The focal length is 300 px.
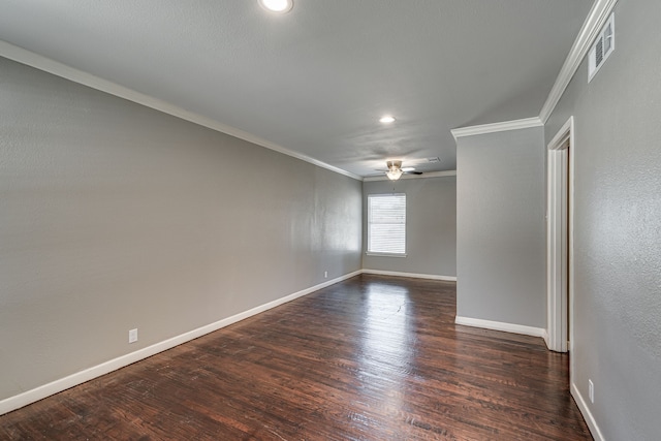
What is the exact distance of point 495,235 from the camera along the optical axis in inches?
143

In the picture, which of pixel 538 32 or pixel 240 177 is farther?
pixel 240 177

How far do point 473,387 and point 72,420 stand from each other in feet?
9.71

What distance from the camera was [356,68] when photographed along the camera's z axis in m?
2.31

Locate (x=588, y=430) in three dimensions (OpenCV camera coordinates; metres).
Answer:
(1.67, 1.36, 1.91)

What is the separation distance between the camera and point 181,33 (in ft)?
6.20

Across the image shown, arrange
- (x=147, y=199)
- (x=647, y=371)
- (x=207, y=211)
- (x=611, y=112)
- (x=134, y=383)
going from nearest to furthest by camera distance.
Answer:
(x=647, y=371) → (x=611, y=112) → (x=134, y=383) → (x=147, y=199) → (x=207, y=211)

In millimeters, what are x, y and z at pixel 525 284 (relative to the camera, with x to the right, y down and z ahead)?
(2305, 758, 3494)

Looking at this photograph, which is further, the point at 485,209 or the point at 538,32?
the point at 485,209

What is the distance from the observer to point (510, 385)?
244 centimetres

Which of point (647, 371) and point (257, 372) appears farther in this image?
point (257, 372)

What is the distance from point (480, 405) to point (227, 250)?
3115mm

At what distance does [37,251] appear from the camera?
2.24 metres

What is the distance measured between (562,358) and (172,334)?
13.2 ft

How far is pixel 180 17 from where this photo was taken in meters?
1.74

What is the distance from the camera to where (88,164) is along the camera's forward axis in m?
2.52

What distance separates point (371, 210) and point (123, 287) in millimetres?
5928

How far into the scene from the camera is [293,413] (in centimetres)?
209

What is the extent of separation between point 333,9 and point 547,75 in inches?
75.1

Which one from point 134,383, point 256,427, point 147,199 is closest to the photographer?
point 256,427

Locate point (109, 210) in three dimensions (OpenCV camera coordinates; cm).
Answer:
(-199, -9, 266)

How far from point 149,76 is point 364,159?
3775 millimetres

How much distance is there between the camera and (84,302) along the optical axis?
2.49 meters
